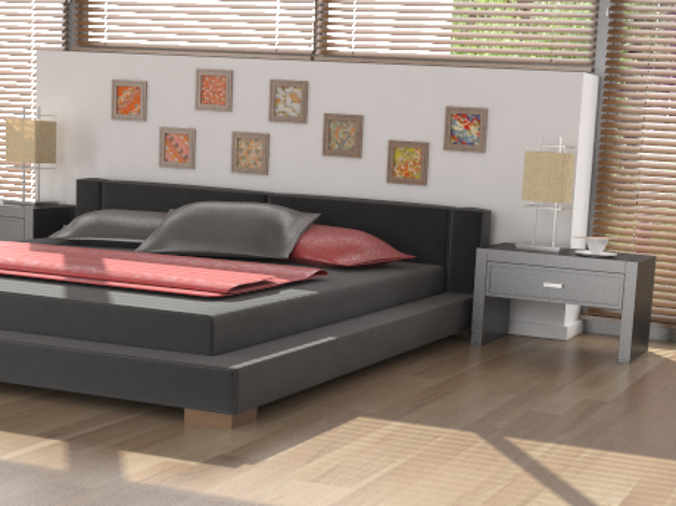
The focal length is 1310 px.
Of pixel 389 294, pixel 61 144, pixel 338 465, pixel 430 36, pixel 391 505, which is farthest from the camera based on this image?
pixel 61 144

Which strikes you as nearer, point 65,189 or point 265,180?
point 265,180

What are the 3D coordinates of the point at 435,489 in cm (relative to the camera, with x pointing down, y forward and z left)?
(60, 330, -25)

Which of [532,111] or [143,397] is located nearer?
[143,397]

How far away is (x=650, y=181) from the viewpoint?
5973mm

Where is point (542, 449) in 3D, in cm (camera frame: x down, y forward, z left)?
(58, 377, -60)

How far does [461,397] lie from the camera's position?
4475 mm

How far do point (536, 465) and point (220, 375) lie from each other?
0.96m

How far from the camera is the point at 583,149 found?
5.93 m

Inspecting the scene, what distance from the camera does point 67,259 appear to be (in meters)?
4.90

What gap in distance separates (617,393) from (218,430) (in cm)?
160

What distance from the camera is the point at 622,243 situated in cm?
611

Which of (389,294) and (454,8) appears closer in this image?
(389,294)

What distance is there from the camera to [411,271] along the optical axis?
558 centimetres

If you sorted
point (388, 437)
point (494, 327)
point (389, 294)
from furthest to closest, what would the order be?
1. point (494, 327)
2. point (389, 294)
3. point (388, 437)

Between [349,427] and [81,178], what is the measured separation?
3195 mm

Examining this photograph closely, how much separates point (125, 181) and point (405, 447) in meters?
3.29

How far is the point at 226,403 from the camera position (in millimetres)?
3828

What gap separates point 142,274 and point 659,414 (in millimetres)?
1838

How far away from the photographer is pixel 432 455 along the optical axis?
365 centimetres

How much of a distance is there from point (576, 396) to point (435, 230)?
5.02 feet

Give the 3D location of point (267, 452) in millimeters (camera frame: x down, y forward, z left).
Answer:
(552, 3605, 196)

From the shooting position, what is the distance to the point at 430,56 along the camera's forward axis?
6.38 m
